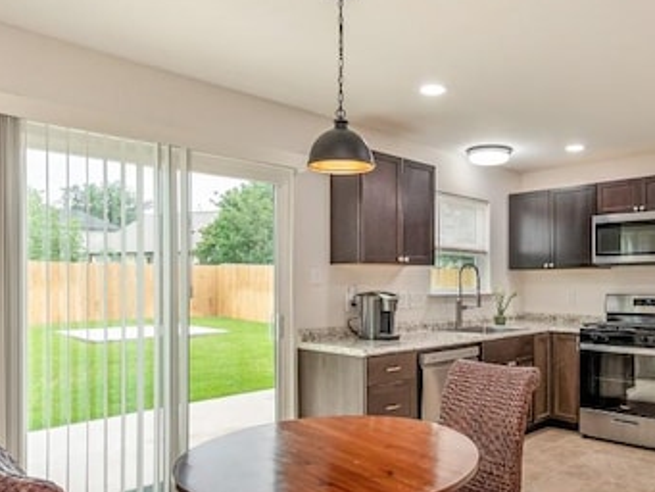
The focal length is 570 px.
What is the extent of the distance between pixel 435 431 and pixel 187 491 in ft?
3.00

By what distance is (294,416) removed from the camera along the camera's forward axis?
3.81 metres

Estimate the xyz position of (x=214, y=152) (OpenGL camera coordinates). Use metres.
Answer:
(-0.63, 0.53, -3.54)

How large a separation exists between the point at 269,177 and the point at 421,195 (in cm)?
129

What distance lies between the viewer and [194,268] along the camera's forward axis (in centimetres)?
349

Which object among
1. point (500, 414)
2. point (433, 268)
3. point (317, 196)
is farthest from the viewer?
point (433, 268)

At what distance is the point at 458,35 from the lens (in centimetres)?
277

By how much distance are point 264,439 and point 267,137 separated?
7.55 feet

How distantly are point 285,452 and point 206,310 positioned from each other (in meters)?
1.76

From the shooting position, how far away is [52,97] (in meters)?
3.09

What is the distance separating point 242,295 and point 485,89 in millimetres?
1980

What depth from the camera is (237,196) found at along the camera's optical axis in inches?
147

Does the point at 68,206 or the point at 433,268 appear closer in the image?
the point at 68,206

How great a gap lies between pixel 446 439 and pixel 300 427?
58 cm

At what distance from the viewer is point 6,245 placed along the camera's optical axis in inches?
115

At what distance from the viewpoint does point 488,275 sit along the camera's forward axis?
558 cm

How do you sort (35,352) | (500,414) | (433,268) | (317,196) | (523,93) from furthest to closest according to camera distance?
1. (433,268)
2. (317,196)
3. (523,93)
4. (35,352)
5. (500,414)

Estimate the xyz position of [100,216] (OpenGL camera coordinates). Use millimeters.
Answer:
(-1112, 140, -3162)

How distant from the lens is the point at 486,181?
5.54m

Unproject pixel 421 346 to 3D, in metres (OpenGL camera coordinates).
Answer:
(0.64, -0.68, -3.75)

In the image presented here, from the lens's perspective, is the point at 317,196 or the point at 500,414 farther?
the point at 317,196

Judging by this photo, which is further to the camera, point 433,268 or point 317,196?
point 433,268

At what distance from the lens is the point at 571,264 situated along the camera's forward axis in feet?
16.7
